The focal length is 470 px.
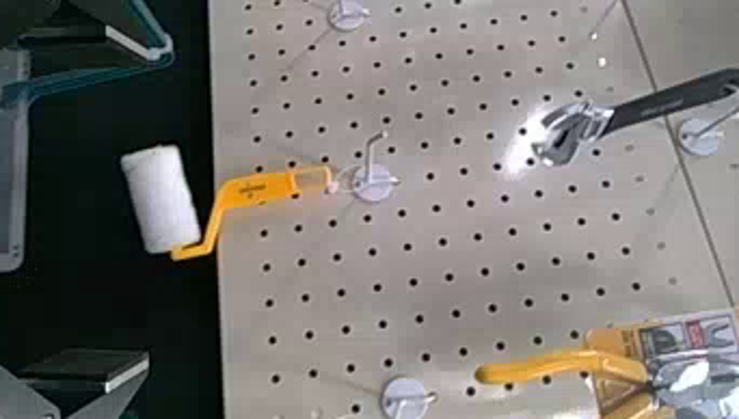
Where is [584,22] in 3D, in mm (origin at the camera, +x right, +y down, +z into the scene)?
(201, -176, 438)

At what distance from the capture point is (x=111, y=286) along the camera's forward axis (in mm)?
389

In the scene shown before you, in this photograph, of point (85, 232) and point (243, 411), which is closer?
point (243, 411)

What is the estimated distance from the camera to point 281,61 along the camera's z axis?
1.429ft

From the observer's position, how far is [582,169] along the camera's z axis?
395 millimetres

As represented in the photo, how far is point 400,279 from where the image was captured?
0.372m

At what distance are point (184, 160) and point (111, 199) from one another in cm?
7.3

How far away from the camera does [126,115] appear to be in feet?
1.440

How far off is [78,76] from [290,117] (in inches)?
6.44

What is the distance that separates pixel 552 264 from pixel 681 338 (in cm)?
11.1

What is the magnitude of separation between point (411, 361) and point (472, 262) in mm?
91

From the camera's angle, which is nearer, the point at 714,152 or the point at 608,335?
the point at 608,335

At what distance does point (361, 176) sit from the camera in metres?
0.396

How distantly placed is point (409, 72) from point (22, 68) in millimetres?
303

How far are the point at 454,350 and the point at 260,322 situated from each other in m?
0.152

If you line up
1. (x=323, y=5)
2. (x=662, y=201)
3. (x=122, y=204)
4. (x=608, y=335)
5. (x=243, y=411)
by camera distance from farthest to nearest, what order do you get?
(x=323, y=5) → (x=122, y=204) → (x=662, y=201) → (x=243, y=411) → (x=608, y=335)

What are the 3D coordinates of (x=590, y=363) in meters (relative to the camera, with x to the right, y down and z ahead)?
(0.124, 0.087, 0.262)

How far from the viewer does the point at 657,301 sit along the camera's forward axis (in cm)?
36.2

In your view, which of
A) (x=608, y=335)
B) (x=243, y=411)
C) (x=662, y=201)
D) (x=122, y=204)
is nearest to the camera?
(x=608, y=335)

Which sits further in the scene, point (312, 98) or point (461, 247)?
point (312, 98)

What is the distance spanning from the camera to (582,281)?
368 millimetres

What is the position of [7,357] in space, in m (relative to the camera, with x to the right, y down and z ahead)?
(-0.292, 0.120, 0.371)

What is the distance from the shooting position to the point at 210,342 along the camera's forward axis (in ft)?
1.228
